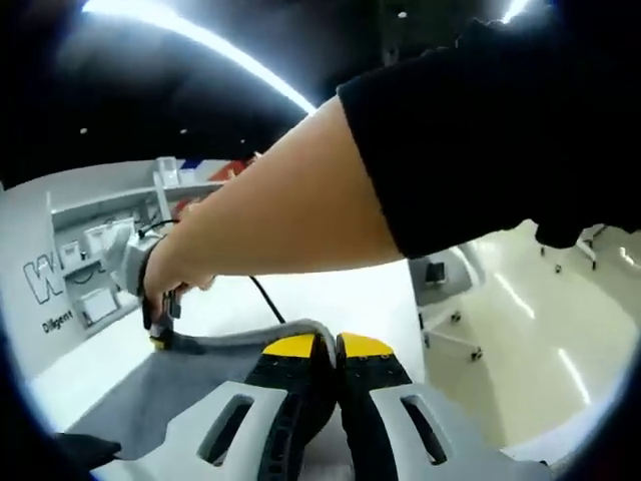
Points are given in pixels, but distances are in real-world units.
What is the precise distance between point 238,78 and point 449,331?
3429 mm

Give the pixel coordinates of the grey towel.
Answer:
(190,386)

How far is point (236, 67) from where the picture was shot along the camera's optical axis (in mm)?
1846

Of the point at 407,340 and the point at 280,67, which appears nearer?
the point at 407,340

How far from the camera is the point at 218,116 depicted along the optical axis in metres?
2.640

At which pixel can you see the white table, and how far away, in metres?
(341, 302), 0.262 metres

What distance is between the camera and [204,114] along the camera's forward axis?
7.816 ft

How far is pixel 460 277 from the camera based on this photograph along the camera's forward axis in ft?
2.059

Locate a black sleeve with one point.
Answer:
(481, 129)

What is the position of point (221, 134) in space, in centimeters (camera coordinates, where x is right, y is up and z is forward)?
(-183.4, 189.0, 317.4)

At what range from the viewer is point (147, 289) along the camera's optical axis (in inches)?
6.73

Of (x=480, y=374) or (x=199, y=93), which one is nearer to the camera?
(x=480, y=374)

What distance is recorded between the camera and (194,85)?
1721 mm

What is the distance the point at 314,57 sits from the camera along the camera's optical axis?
2.294 metres

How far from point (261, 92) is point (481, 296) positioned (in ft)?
12.109

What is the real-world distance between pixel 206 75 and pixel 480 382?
3.513m

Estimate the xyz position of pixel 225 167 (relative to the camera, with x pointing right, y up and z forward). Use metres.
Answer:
(-2.163, 1.591, 4.157)

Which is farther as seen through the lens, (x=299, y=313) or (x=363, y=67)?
(x=363, y=67)

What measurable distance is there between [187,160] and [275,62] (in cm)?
234.1

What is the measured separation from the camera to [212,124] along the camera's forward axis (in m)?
2.728
